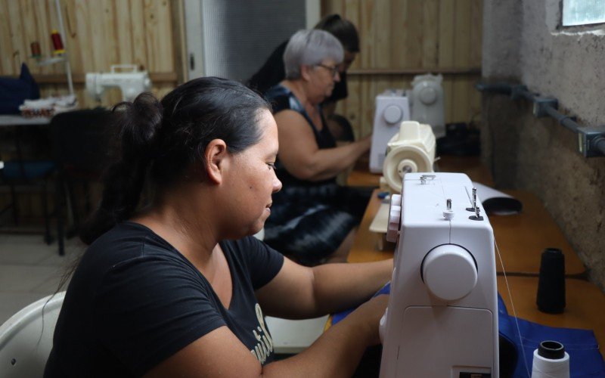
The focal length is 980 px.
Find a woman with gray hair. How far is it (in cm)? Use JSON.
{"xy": [312, 159], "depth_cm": 301.0}
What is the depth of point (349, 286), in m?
2.074
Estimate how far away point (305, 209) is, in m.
2.995
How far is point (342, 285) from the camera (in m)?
2.076
